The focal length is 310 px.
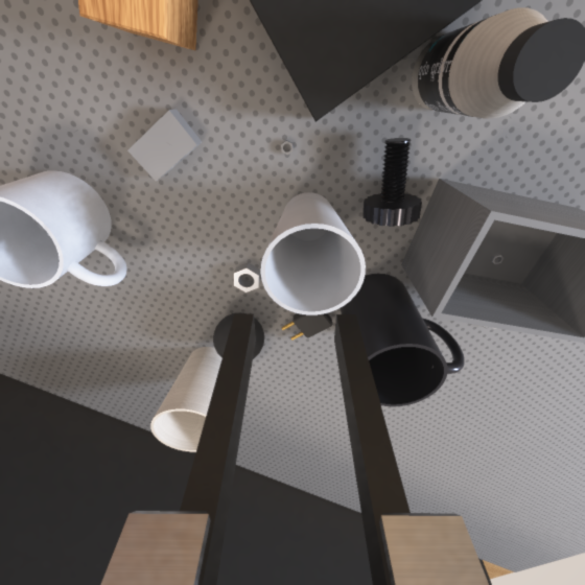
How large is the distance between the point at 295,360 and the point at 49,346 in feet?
1.03

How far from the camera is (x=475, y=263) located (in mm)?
321

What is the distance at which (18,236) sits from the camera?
0.28 meters

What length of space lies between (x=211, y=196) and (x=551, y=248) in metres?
0.33

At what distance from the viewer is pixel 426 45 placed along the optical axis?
227 millimetres

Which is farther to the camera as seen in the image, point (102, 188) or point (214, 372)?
point (214, 372)

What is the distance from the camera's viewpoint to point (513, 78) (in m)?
0.14

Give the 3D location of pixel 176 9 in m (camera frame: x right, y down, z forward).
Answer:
(-0.069, -0.167, 0.183)

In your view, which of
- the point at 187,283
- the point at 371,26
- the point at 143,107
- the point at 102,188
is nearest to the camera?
the point at 371,26

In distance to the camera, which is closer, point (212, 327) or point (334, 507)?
point (212, 327)

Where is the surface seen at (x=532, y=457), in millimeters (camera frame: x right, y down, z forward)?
(403, 276, 521)

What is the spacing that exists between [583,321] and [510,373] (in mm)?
176

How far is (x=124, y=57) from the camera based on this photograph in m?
0.23

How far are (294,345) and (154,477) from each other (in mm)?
371

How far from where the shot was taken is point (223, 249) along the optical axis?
319mm

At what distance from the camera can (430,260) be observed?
268mm

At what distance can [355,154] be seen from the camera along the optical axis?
268mm
